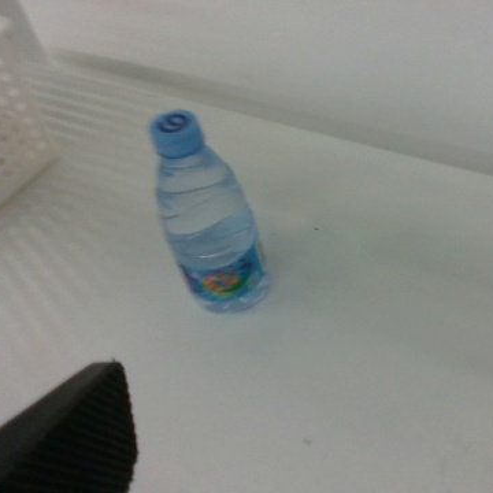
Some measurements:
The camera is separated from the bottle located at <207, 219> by 43.5 centimeters.
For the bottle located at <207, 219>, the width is 6.2 centimeters.
